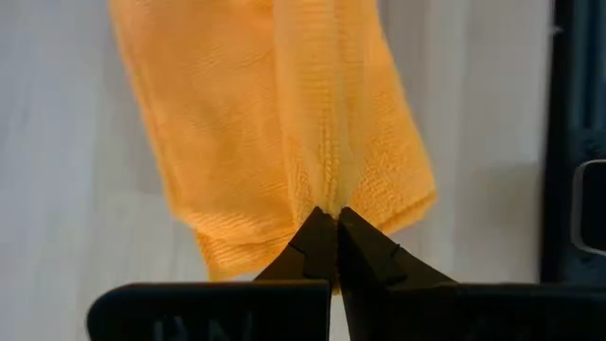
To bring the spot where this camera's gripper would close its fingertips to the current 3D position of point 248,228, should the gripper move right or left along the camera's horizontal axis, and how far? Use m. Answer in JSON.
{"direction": "left", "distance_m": 0.037}

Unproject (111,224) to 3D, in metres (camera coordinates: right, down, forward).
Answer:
(-0.097, 0.025, 0.151)

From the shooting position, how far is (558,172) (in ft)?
0.535

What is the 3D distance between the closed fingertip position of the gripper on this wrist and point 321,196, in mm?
14

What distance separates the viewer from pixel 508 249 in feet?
0.529

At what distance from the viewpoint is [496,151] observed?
16.3 centimetres

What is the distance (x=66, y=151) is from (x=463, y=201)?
0.205 meters

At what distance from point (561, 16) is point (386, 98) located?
0.117 meters

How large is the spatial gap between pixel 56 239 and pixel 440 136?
7.95 inches

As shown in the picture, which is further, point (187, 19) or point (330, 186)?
point (187, 19)

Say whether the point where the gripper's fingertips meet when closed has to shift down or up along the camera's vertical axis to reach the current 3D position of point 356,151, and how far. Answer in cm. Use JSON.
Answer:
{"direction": "up", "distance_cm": 2.9}

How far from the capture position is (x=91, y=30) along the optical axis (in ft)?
0.510

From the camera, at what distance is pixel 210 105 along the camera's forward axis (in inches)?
5.86

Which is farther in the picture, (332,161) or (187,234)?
(187,234)

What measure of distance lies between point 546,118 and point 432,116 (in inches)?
2.55

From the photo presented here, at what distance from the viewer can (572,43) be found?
16.7 cm

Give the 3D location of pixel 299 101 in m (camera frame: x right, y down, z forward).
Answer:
(-0.003, -0.032, 0.134)

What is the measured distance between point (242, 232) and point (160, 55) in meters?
0.095

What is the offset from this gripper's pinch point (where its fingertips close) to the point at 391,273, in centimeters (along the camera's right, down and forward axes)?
(0.7, 0.1, -4.7)

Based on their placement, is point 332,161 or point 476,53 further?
point 476,53

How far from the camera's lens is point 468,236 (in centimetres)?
16.0

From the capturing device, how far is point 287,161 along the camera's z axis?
14.1 centimetres

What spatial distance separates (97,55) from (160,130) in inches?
2.13

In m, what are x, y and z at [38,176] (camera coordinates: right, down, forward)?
(-0.133, 0.001, 0.151)

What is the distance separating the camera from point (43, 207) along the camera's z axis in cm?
15.0
